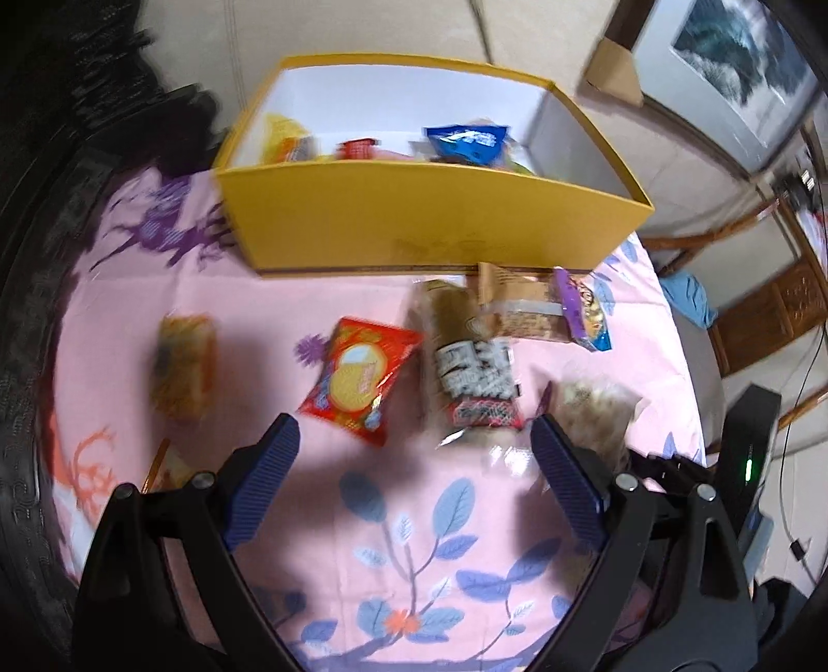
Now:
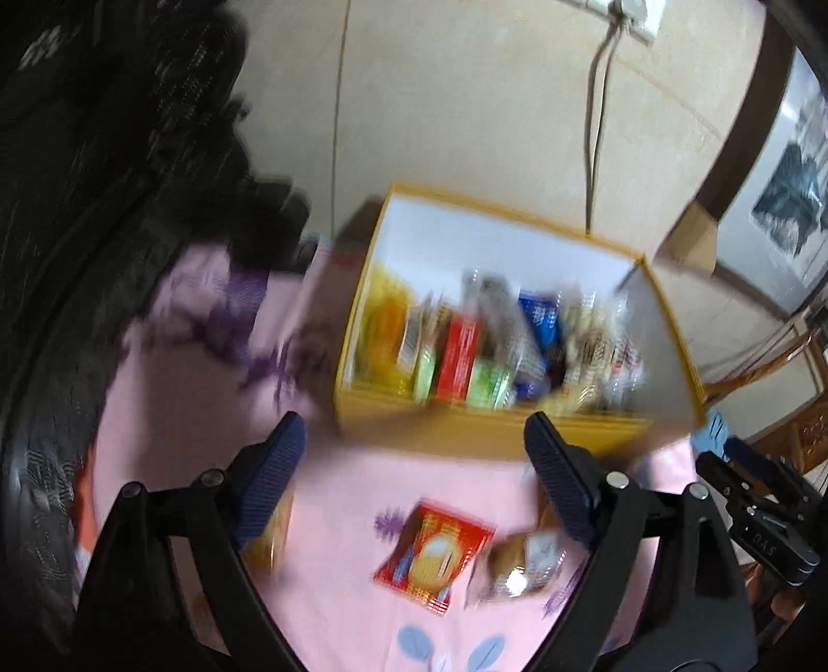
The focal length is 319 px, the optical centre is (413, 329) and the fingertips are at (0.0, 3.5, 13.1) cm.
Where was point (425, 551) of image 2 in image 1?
[342, 362]
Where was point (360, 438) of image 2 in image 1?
[275, 267]
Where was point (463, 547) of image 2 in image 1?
[387, 354]
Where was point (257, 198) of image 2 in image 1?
[169, 101]
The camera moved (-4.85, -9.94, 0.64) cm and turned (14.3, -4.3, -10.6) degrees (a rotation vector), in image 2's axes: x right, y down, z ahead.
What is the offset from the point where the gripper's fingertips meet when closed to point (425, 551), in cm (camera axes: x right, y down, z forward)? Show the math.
In image 1: (342, 362)
Lens distortion: too large to triangulate
Depth ≈ 19.5 cm
Right of the camera ≈ 0.9 cm
Down from the camera ≈ 16.6 cm
Offset = (right, down, depth) - fingertips = (0.9, 16.6, 19.5) - (0.0, 3.5, 13.1) = (0.9, 13.1, 6.4) cm
Between the fingers? no
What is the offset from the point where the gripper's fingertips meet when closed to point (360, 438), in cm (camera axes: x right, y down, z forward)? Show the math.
In image 1: (275, 267)
Lens distortion: too large to triangulate
Depth ≈ 23.2 cm
Right of the camera ≈ -4.1 cm
Down from the camera ≈ 8.4 cm
Offset = (right, down, depth) - fingertips = (-4.1, 8.4, 23.2) - (0.0, 3.5, 13.1) = (-4.1, 4.9, 10.1) cm
Between the fingers? no
